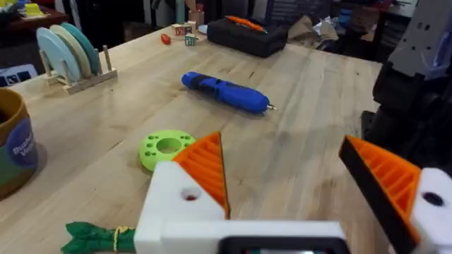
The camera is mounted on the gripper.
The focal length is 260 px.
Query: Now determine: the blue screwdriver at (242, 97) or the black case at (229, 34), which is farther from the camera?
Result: the black case
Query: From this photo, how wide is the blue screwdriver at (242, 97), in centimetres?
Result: about 4.4 cm
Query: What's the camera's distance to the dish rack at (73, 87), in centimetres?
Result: about 53.5 cm
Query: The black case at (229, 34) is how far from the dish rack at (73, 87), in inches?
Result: about 19.3 in
